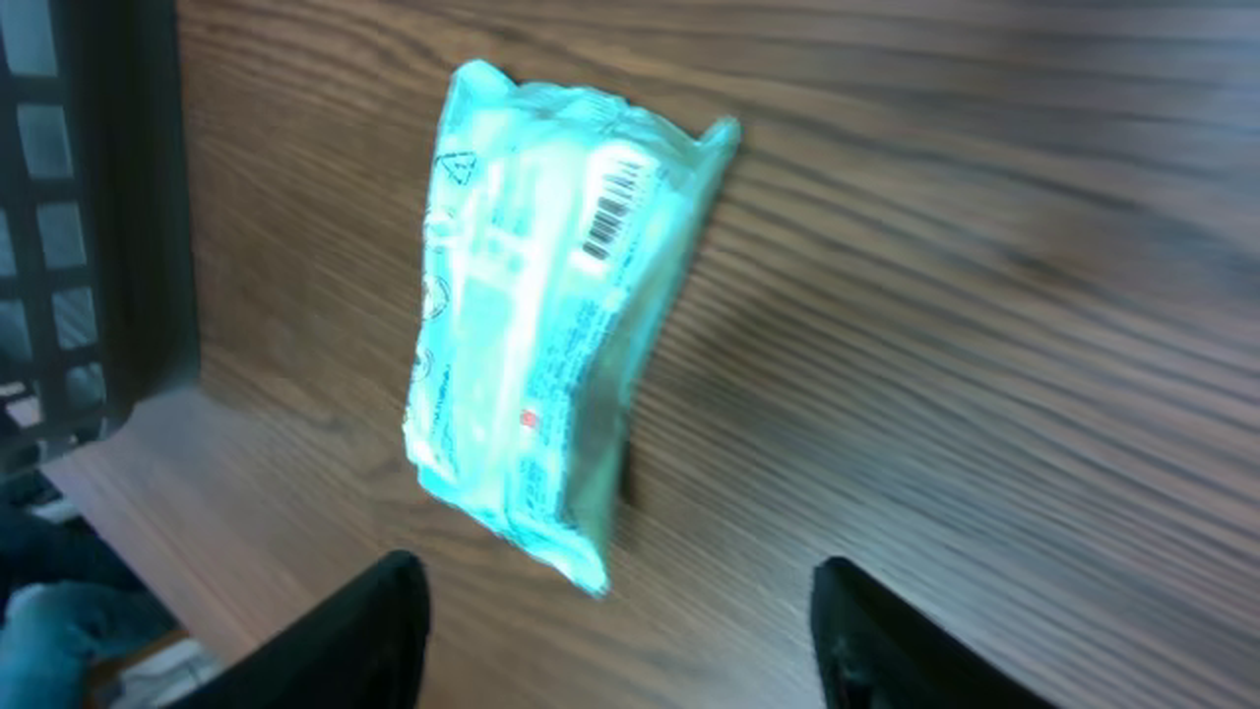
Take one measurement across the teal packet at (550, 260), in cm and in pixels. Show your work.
Real size: about 12.2 cm
Edge pixels: (476, 517), (600, 93)
Size in the image = sqrt((600 - 476)^2 + (517 - 93)^2) = 442 px
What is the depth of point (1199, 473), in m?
0.119
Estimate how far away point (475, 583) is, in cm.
25.1
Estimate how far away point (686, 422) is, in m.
0.178
